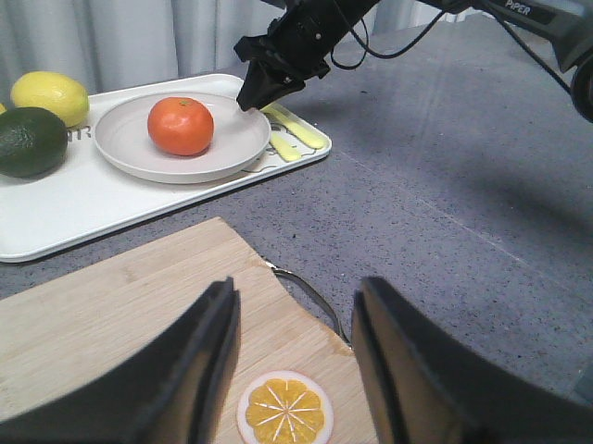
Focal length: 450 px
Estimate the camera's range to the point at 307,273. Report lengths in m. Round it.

0.40

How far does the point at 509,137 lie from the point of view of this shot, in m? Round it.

0.64

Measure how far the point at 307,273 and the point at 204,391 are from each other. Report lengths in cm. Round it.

31

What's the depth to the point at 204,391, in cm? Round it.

9

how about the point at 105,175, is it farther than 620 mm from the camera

no

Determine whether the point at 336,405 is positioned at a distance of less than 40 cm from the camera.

yes

